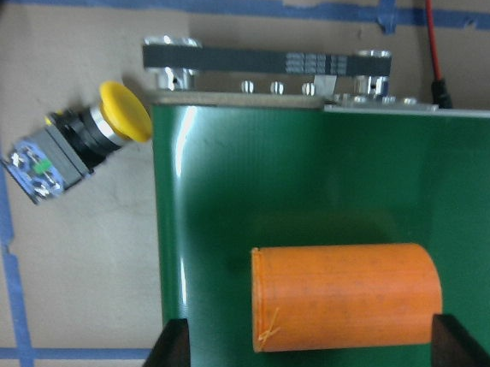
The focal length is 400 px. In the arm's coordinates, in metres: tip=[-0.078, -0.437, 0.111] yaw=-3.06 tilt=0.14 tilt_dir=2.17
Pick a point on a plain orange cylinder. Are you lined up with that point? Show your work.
Plain orange cylinder: pixel (321, 297)
Spot straight below the gripper: (305, 319)
Gap right in the picture ~ 0.008 m
Gap up in the picture ~ 0.008 m
Picture right, in the arm's axes = (cos(yaw), sin(yaw)) = (cos(-3.06), sin(-3.06)) = (-0.997, -0.082)
Picture up, in the arm's axes = (-sin(yaw), cos(yaw)) = (0.082, -0.997)
Move = gap right * picture right + gap up * picture up = 0.008 * (-0.997, -0.082) + 0.008 * (0.082, -0.997) = (-0.007, -0.009) m
Target = tip + move = (-0.078, -0.437) + (-0.007, -0.009) = (-0.085, -0.446) m
Length of the move = sqrt((-0.007)**2 + (-0.009)**2) = 0.011 m
Lined up (within 0.02 m)? 0.011 < 0.02, so yes
